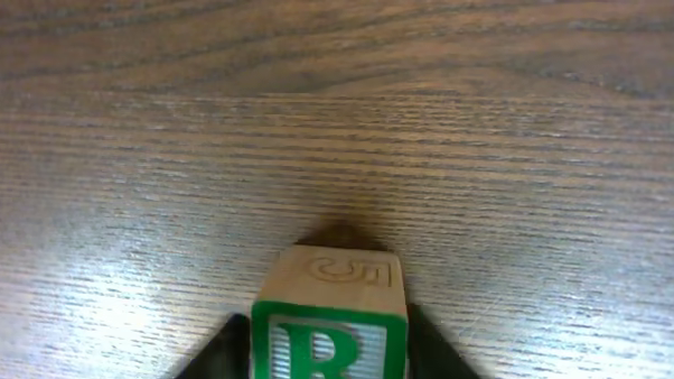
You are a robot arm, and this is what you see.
Question: left/right distance from the fingertips to the green-faced cube near x=329, y=338
Answer in cm.
Answer: 0.4 cm right or so.

Question: Along the viewing direction, how far away is the green-faced cube near x=329, y=338 in cm?
Answer: It's about 6.9 cm away.

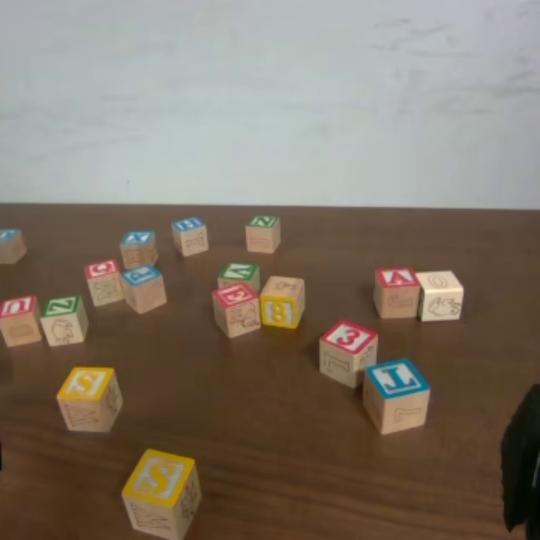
Question: left/right distance from the fingertips to the red-and-white cube near x=348, y=342
Answer in cm.
Answer: 8.3 cm right or so.

Question: Along the viewing direction, how far away is the green-faced cube near x=66, y=315 in cm?
Answer: It's about 40.5 cm away.

